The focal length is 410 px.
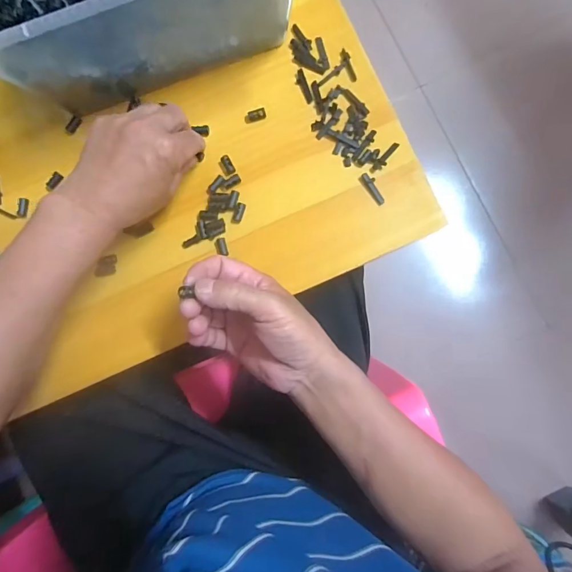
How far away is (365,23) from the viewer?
90.7 centimetres

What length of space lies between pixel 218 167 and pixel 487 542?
40.9 centimetres

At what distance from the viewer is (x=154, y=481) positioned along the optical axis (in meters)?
0.467

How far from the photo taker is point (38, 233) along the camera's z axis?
0.314m

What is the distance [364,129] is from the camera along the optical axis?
1.350 ft

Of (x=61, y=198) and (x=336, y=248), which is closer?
(x=61, y=198)

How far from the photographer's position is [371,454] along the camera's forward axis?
32.9cm

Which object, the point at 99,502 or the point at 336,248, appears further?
the point at 99,502

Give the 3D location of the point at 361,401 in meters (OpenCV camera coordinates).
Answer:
(0.059, 0.090, 0.317)

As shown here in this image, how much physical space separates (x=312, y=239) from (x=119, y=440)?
0.328 metres

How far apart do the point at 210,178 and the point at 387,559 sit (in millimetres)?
373

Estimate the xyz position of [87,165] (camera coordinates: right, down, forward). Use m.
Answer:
(-0.161, -0.097, 0.329)

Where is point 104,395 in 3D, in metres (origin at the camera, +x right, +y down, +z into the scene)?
(-0.218, 0.132, 0.487)

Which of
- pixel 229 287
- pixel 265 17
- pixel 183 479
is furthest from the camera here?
pixel 183 479

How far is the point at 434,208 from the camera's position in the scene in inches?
15.82

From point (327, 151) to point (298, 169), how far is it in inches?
1.37

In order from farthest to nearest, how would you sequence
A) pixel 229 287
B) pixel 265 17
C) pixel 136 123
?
pixel 265 17 → pixel 136 123 → pixel 229 287

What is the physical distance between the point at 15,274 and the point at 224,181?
0.665 ft

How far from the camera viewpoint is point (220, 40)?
400mm

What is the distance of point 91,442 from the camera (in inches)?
19.00

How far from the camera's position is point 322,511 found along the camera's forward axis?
14.76 inches

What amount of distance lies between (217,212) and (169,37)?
171 mm

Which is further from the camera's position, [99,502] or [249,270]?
[99,502]
